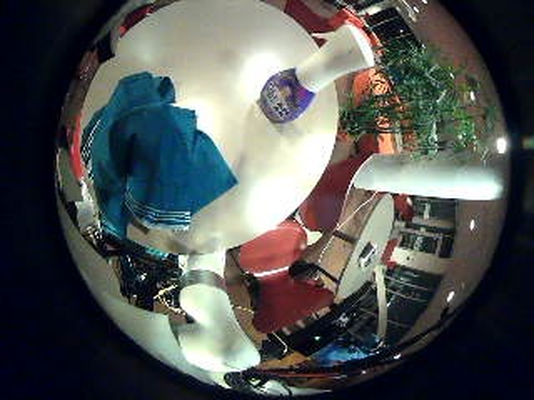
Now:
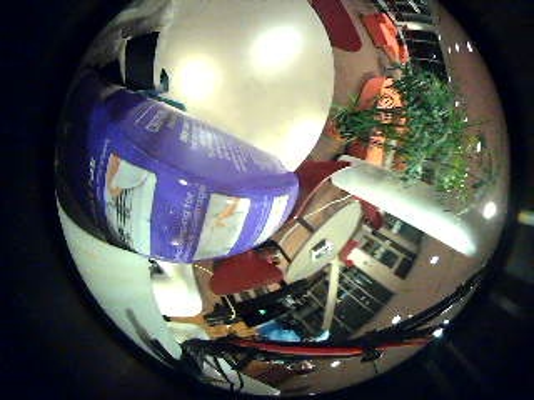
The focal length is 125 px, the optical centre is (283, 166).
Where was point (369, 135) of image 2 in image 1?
[376, 124]
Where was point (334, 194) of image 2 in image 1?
[359, 198]
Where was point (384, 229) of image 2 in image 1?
[416, 218]
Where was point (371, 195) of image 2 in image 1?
[397, 184]
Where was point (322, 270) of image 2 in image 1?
[367, 281]
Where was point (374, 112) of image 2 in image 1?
[373, 100]
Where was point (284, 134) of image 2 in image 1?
[305, 130]
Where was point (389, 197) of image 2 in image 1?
[416, 179]
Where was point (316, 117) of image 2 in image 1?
[329, 110]
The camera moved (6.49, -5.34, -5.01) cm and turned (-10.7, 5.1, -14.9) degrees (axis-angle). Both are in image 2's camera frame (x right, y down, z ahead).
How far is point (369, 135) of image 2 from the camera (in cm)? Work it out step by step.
In image 1: (376, 124)
Lens distortion: too large to triangulate
Depth by eye ≈ 107.5 cm
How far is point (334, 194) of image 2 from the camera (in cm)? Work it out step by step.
In image 1: (359, 198)
Lens distortion: too large to triangulate
Depth by eye ≈ 228.2 cm
